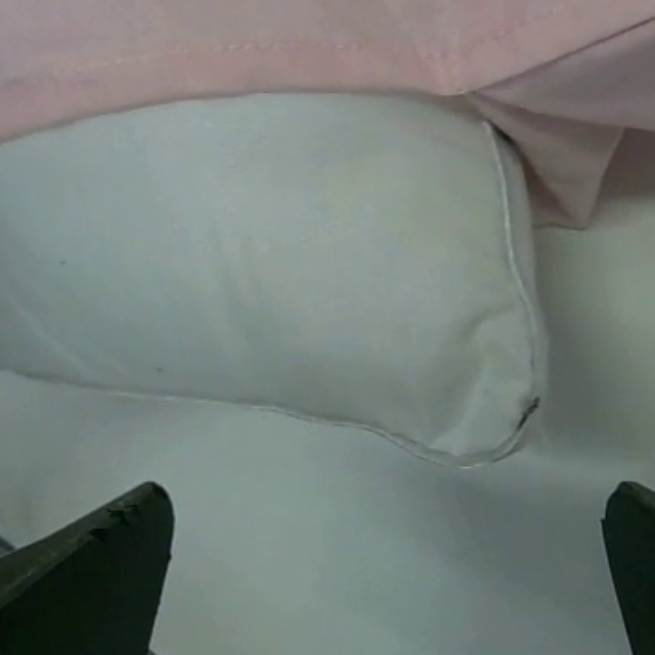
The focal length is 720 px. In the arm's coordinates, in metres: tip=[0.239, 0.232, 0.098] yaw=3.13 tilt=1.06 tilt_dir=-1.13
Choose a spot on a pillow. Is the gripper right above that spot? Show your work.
Pillow: pixel (304, 255)
Going straight down, the gripper lands at: (590, 474)
Gap right in the image: about -0.033 m
Gap up in the image: about 0.058 m
Image right, in the arm's axes = (cos(yaw), sin(yaw)) = (cos(3.13), sin(3.13)) = (-1.000, 0.012)
Image up, in the arm's axes = (-sin(yaw), cos(yaw)) = (-0.012, -1.000)
Move = gap right * image right + gap up * image up = -0.033 * (-1.000, 0.012) + 0.058 * (-0.012, -1.000) = (0.032, -0.058) m
Target = tip + move = (0.239, 0.232) + (0.032, -0.058) = (0.271, 0.174) m
Length of the move = sqrt(0.032^2 + (-0.058)^2) = 0.066 m
Lined up (within 0.02 m)? 0.066 >= 0.02, so no
